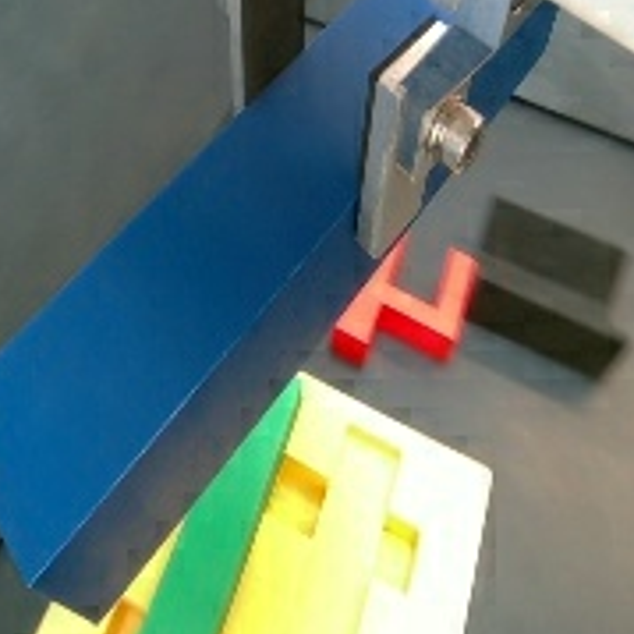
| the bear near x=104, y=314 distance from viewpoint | can't see any bear |
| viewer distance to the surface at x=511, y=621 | 0.395 m |
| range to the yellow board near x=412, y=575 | 0.351 m |
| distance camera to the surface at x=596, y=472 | 0.442 m |
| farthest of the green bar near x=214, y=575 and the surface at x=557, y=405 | the surface at x=557, y=405 |
